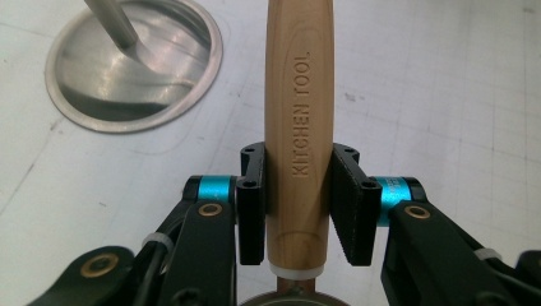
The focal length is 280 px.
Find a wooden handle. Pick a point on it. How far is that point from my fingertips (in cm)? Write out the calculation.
Where the fingertips would meet: pixel (294, 171), depth ~ 11.4 cm
Wooden handle: pixel (299, 78), depth ~ 8.9 cm
Forward = object depth - fingertip depth = 8.9 - 11.4 = -2.5 cm
Right of the fingertips ~ 0.0 cm
Down from the fingertips ~ -3.2 cm
Total distance = sqrt(forward**2 + right**2 + down**2) = sqrt((-2.5)**2 + 0.0**2 + (-3.2)**2) = 4.1 cm
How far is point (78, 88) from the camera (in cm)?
21.7
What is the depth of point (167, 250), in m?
0.065
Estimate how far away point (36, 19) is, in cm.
24.9
